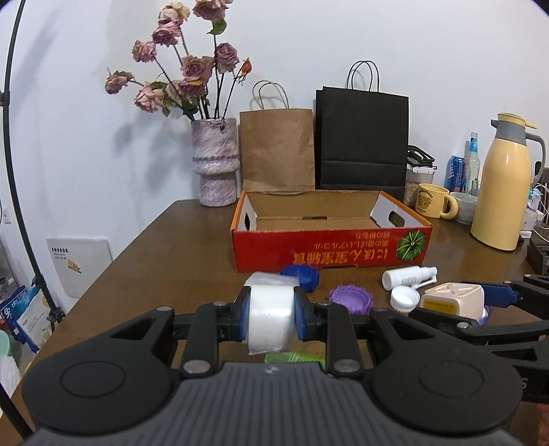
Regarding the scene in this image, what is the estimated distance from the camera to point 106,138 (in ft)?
2.368

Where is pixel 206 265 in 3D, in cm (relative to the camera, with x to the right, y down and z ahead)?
(-11.1, 6.0, 41.5)

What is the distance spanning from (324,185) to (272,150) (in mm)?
172

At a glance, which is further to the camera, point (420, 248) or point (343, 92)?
point (343, 92)

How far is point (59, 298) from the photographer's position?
1013mm

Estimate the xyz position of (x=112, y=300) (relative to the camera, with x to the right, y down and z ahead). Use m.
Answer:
(-0.237, 0.106, 0.315)

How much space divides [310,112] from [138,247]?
560mm

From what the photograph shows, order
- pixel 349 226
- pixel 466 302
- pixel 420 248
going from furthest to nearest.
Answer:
pixel 349 226, pixel 420 248, pixel 466 302

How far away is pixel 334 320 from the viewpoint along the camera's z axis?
0.291ft

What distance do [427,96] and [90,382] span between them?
97.0 centimetres

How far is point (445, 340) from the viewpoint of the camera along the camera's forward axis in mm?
62

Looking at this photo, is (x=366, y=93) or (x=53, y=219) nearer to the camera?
(x=366, y=93)

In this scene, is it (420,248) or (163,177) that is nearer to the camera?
(420,248)

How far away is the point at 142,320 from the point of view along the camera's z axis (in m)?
0.082

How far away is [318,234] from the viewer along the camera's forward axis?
368mm

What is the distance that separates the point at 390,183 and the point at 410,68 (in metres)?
0.416

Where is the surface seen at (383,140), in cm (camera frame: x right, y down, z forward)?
(30.3, -24.1, 62.5)

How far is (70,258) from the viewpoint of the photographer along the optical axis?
0.898m

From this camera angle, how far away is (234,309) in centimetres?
11.0

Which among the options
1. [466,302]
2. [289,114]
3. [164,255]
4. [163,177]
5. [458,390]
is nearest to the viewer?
[458,390]

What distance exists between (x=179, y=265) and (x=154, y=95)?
15.37 inches

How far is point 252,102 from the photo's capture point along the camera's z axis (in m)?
0.695

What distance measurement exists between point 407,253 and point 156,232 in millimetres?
521
